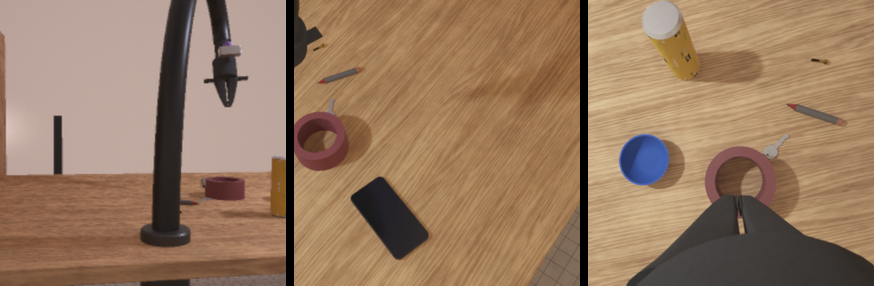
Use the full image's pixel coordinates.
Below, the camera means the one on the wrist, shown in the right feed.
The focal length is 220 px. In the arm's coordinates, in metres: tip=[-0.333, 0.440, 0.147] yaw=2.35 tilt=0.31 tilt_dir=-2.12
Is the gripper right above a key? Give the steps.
Key: pixel (773, 148)
Spot straight below the gripper: (738, 179)
Gap right in the picture ≈ 0.058 m
Gap up in the picture ≈ 0.053 m
Picture right, in the arm's axes = (cos(yaw), sin(yaw)) = (cos(2.35), sin(2.35)) = (-0.703, 0.711)
Picture up, in the arm's axes = (-sin(yaw), cos(yaw)) = (-0.711, -0.703)
Move = gap right × picture right + gap up × picture up = 0.058 × (-0.703, 0.711) + 0.053 × (-0.711, -0.703) = (-0.078, 0.004) m
New position = tip + move = (-0.333, 0.440) + (-0.078, 0.004) = (-0.411, 0.444) m
Length of the move = √((-0.078)² + 0.004²) = 0.078 m
Lined up (within 0.02 m)? 0.078 ≥ 0.02, so no
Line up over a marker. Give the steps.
Marker: pixel (816, 114)
Spot straight below the gripper: (738, 179)
Gap right in the picture ≈ 0.128 m
Gap up in the picture ≈ 0.113 m
Picture right, in the arm's axes = (cos(yaw), sin(yaw)) = (cos(2.35), sin(2.35)) = (-0.703, 0.711)
Picture up, in the arm's axes = (-sin(yaw), cos(yaw)) = (-0.711, -0.703)
Move = gap right × picture right + gap up × picture up = 0.128 × (-0.703, 0.711) + 0.113 × (-0.711, -0.703) = (-0.170, 0.012) m
New position = tip + move = (-0.333, 0.440) + (-0.170, 0.012) = (-0.503, 0.452) m
Length of the move = √((-0.170)² + 0.012²) = 0.170 m
Lined up already (within 0.02 m)? 0.170 ≥ 0.02, so no
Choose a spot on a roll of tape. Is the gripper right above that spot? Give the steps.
Roll of tape: pixel (744, 152)
Spot straight below the gripper: (738, 179)
Gap right in the picture ≈ 0.008 m
Gap up in the picture ≈ 0.042 m
Picture right, in the arm's axes = (cos(yaw), sin(yaw)) = (cos(2.35), sin(2.35)) = (-0.703, 0.711)
Picture up, in the arm's axes = (-sin(yaw), cos(yaw)) = (-0.711, -0.703)
Move = gap right × picture right + gap up × picture up = 0.008 × (-0.703, 0.711) + 0.042 × (-0.711, -0.703) = (-0.035, -0.024) m
New position = tip + move = (-0.333, 0.440) + (-0.035, -0.024) = (-0.368, 0.416) m
Length of the move = √((-0.035)² + (-0.024)²) = 0.042 m
Lined up (within 0.02 m)? 0.042 ≥ 0.02, so no
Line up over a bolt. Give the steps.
Bolt: pixel (820, 60)
Spot straight below the gripper: (738, 179)
Gap right in the picture ≈ 0.138 m
Gap up in the picture ≈ 0.209 m
Picture right, in the arm's axes = (cos(yaw), sin(yaw)) = (cos(2.35), sin(2.35)) = (-0.703, 0.711)
Picture up, in the arm's axes = (-sin(yaw), cos(yaw)) = (-0.711, -0.703)
Move = gap right × picture right + gap up × picture up = 0.138 × (-0.703, 0.711) + 0.209 × (-0.711, -0.703) = (-0.246, -0.049) m
New position = tip + move = (-0.333, 0.440) + (-0.246, -0.049) = (-0.579, 0.391) m
Length of the move = √((-0.246)² + (-0.049)²) = 0.251 m
Lined up already (within 0.02 m)? 0.251 ≥ 0.02, so no
